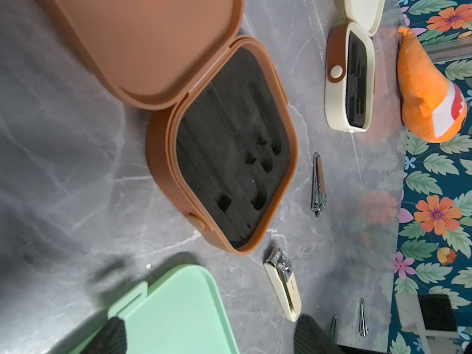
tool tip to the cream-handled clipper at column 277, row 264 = 5.4in
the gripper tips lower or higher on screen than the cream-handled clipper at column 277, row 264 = lower
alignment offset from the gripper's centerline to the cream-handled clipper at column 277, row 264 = 2.0in to the right / 2.8in down
